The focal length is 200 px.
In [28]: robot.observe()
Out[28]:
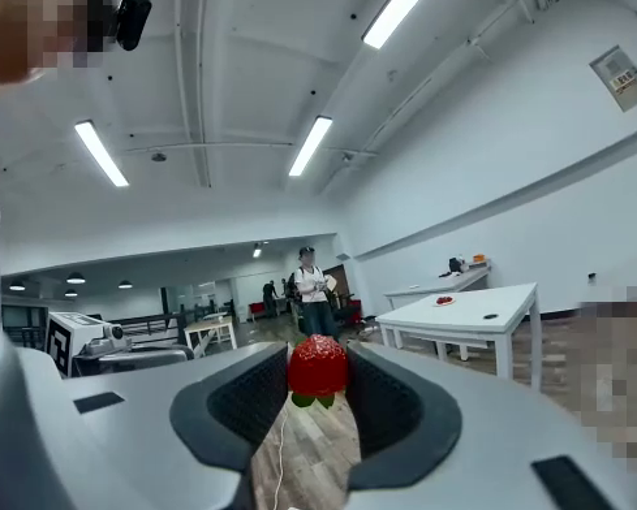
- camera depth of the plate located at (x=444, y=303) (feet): 3.6
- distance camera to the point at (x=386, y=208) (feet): 11.0
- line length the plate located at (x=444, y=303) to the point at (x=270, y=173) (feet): 12.3
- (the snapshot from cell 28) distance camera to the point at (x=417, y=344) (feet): 7.5
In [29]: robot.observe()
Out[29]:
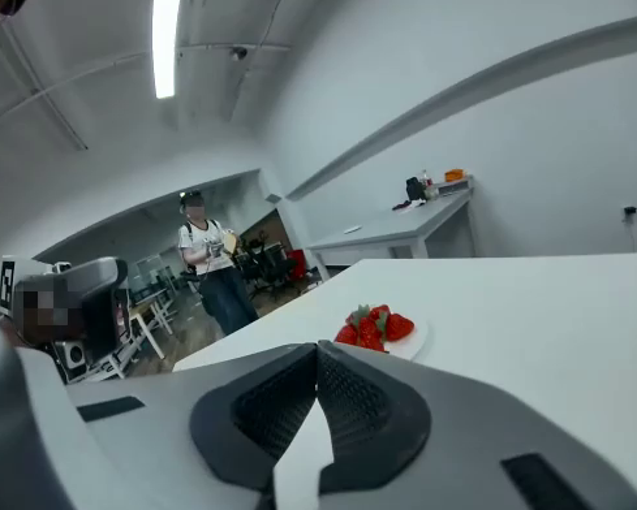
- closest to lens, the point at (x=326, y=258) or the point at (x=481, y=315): point at (x=481, y=315)
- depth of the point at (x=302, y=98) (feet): 6.6
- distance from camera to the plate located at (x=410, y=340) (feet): 0.7
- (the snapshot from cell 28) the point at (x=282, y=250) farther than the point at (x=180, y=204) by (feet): 10.1
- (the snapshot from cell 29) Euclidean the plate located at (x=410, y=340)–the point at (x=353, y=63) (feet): 7.2
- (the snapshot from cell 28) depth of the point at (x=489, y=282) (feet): 6.7
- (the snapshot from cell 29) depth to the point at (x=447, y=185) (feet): 4.2
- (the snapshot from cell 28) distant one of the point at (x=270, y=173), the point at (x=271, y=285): point at (x=271, y=285)
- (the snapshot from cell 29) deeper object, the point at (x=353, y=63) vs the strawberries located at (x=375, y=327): point at (x=353, y=63)
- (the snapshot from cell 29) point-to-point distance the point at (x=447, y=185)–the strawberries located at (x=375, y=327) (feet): 5.0
